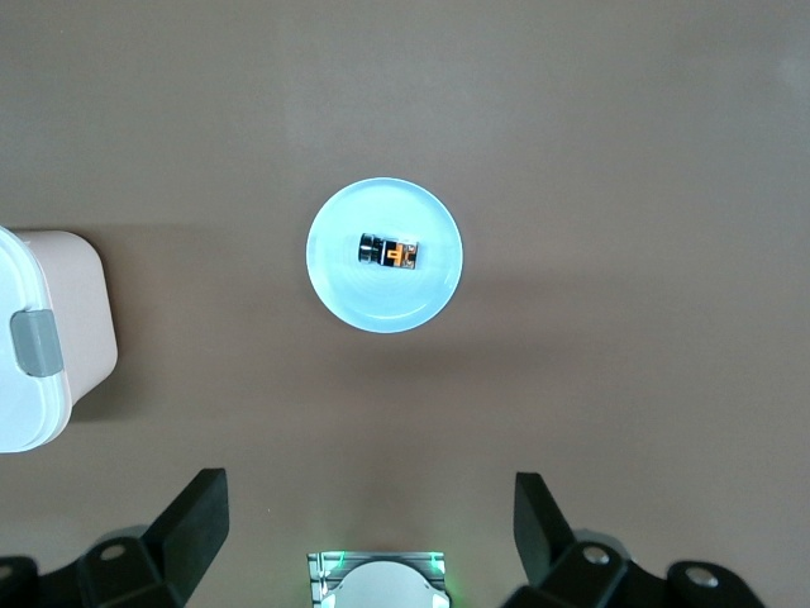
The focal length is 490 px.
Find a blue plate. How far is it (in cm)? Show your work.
Location: (377, 298)
Edge pixels: (306, 255), (462, 255)
Size in the image = 462 − 306 = 156 px
Physical size ≈ 18.5 cm
Distance from the camera = focal length × physical size / size in the image = 490 × 18.5 / 156 = 58.1 cm
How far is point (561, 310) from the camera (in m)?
0.611
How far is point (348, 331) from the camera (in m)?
0.623
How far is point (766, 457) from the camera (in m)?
0.655
